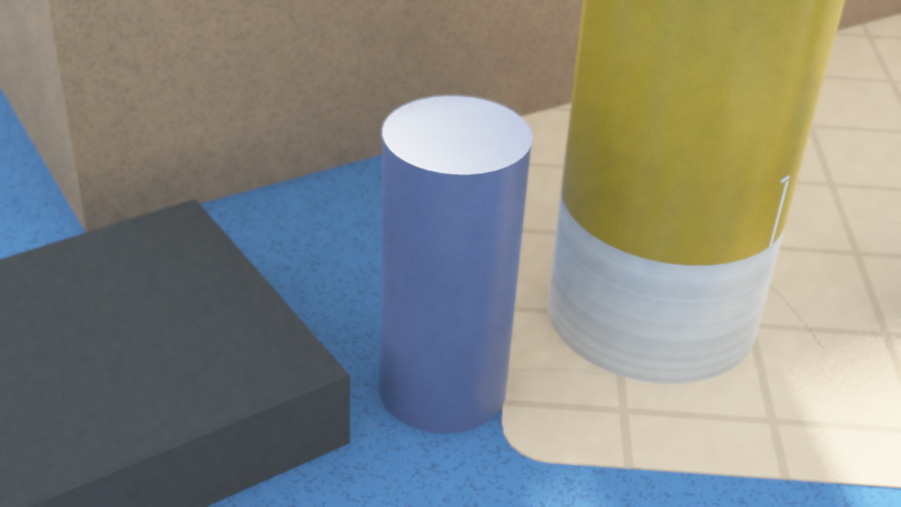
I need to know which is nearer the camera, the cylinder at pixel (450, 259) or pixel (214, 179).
the cylinder at pixel (450, 259)

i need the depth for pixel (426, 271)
27.5 cm

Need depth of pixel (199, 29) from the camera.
34.7 cm

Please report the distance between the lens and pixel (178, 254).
31.9 cm

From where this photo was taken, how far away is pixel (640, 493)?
29.2 cm

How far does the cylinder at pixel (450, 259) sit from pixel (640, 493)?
7.6 cm

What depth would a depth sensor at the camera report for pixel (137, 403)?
27.4 cm

